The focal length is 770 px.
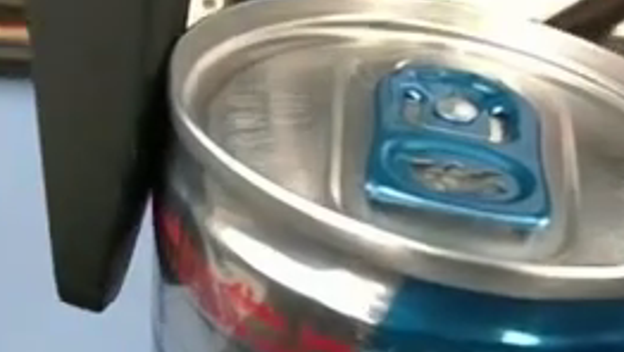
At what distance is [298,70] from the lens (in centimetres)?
7.9

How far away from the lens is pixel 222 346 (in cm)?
6.4

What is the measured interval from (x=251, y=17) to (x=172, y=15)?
1.9 cm

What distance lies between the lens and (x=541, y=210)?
0.062 meters

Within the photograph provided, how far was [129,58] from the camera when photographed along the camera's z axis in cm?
6.2

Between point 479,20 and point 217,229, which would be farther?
point 479,20

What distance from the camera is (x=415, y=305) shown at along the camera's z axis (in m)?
0.056

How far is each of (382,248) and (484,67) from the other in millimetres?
39

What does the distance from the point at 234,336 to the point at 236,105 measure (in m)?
0.021

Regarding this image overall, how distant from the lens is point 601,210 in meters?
0.064

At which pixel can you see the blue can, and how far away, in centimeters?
[429, 322], 5.6 centimeters

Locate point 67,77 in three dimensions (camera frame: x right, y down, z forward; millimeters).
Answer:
(-20, -8, 63)

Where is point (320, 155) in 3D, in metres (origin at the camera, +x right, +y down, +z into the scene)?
(0.001, -0.002, 0.065)

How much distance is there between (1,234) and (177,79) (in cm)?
35.8

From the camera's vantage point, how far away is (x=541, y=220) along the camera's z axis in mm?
61

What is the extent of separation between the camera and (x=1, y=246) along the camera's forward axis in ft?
1.268

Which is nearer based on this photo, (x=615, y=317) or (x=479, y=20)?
(x=615, y=317)
